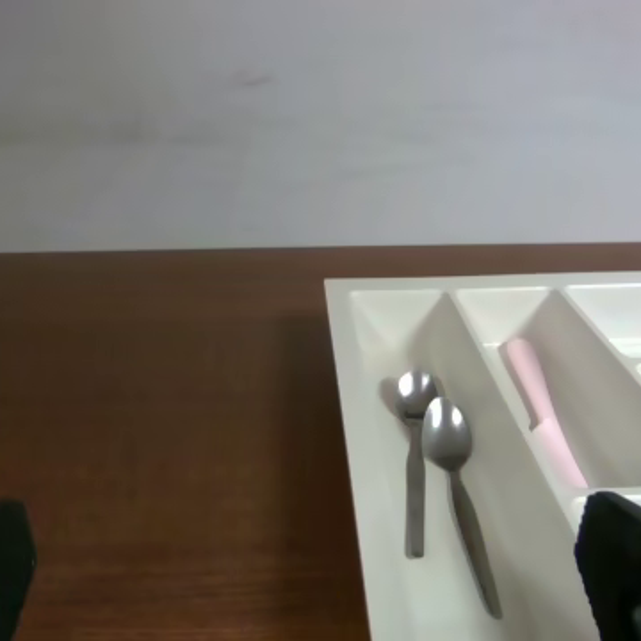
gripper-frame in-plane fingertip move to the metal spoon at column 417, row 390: Right by 7.0 cm / down by 13.3 cm.
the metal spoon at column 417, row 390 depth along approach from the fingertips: 24.6 cm.
